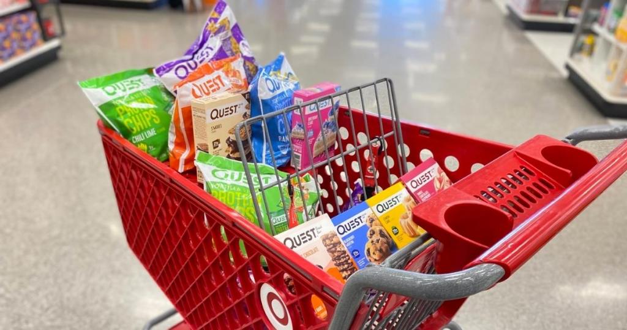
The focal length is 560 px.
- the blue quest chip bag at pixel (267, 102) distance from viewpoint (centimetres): 83
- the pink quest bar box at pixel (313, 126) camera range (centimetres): 83
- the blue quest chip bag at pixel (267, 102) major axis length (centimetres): 17
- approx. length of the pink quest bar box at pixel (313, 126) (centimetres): 13
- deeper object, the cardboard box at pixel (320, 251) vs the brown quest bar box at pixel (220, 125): brown quest bar box
